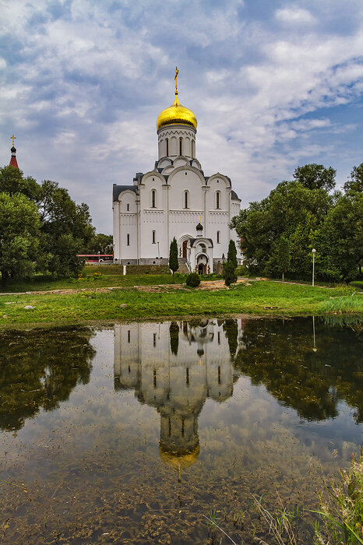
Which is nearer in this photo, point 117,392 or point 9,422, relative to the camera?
point 9,422

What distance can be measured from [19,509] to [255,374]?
181 inches

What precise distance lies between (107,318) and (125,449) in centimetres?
861

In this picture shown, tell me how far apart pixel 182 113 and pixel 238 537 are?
4308 cm

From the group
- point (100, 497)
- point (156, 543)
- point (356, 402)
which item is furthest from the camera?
point (356, 402)

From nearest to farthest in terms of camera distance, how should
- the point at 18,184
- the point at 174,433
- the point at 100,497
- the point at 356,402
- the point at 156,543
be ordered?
the point at 156,543 < the point at 100,497 < the point at 174,433 < the point at 356,402 < the point at 18,184

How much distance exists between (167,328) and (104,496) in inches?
301

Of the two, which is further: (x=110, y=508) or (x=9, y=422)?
(x=9, y=422)

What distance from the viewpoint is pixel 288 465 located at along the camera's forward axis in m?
3.68

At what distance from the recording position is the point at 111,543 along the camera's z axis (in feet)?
8.86

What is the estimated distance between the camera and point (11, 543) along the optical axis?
105 inches

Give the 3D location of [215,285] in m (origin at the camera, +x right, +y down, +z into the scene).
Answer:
(2.27, 0.86, 22.55)

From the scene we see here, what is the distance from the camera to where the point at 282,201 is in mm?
28641

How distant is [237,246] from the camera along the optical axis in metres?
38.0

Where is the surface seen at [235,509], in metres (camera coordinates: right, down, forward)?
(0.49, 2.14, 3.02)

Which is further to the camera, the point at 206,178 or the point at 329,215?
the point at 206,178

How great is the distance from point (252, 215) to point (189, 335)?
22.3 metres

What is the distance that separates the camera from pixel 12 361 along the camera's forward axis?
722 centimetres

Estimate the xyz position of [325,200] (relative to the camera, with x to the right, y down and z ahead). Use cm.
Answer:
(1186, -592, 2758)

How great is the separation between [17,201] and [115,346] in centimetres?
1653

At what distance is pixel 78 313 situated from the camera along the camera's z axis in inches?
498

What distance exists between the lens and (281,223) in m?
29.2

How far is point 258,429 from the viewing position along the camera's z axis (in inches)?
176
